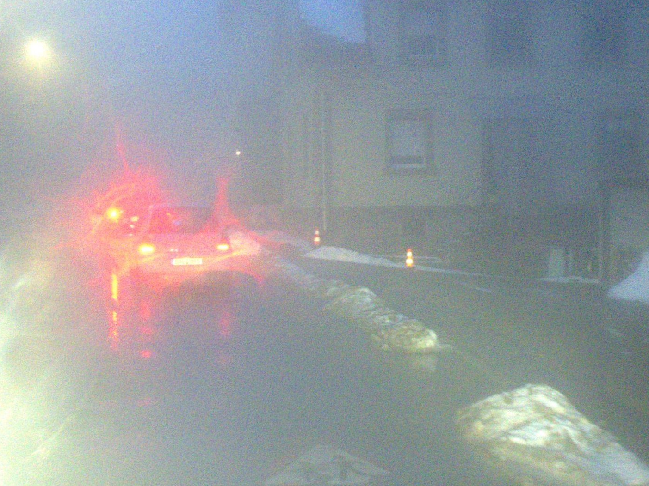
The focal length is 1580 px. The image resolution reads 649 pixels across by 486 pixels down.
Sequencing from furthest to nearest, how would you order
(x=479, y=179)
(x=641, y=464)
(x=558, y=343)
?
(x=479, y=179) > (x=558, y=343) > (x=641, y=464)

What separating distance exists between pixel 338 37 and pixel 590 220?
789 cm

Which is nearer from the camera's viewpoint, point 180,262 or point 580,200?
point 180,262

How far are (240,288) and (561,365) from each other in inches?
415

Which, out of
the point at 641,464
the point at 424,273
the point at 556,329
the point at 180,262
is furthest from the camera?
the point at 424,273

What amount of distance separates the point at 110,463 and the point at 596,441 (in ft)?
10.6

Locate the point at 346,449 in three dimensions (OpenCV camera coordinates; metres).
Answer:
(0.15, 1.37, 10.59)

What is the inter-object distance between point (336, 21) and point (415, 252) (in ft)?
22.0

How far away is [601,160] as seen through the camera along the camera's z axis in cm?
4022

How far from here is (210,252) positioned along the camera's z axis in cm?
2575

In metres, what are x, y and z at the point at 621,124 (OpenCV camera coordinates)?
(7.61, -3.03, 40.41)

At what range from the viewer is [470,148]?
3989 centimetres

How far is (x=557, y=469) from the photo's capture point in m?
9.61

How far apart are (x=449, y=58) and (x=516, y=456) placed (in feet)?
100

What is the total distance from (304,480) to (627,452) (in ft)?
7.64

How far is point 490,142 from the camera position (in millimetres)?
39997

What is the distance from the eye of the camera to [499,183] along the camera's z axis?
39.9 meters

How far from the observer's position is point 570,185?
40.3 meters

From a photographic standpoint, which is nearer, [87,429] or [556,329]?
[87,429]

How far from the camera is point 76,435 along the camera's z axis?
1122cm

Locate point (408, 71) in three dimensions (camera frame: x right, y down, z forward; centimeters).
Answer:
(210, -427, 3970)

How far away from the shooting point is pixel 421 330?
17060 millimetres

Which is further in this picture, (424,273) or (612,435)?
(424,273)
